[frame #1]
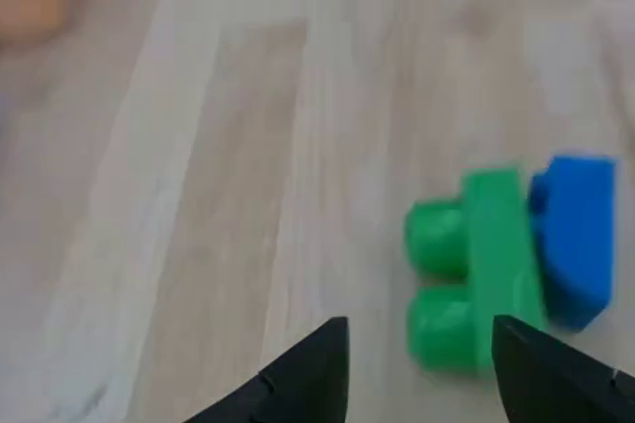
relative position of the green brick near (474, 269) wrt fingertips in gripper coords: 19 millimeters to the right / 5 millimeters up / 26 millimeters forward
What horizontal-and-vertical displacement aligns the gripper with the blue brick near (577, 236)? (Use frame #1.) 49 millimeters to the right / 15 millimeters up
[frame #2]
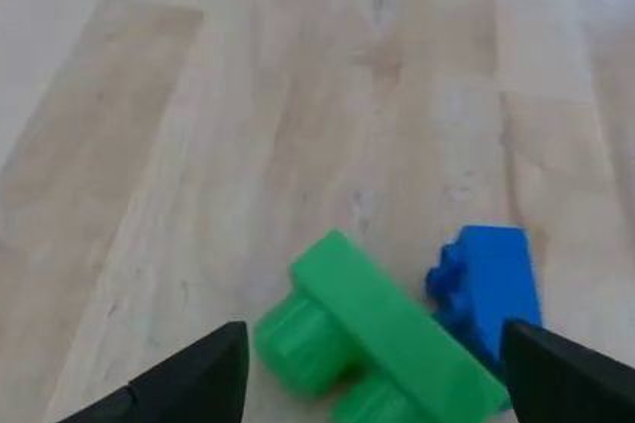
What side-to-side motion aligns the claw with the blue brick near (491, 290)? 35 millimeters to the right
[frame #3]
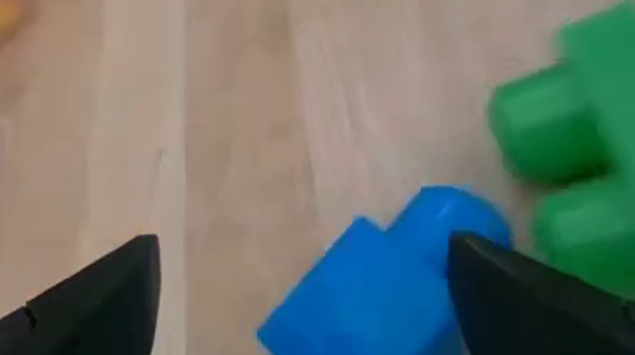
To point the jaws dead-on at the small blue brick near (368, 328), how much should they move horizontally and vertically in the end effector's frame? 17 millimeters to the right / 23 millimeters down
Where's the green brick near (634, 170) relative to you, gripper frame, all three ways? 68 millimeters to the right / 14 millimeters up / 7 millimeters forward
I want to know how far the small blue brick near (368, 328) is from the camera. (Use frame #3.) around 122 millimeters
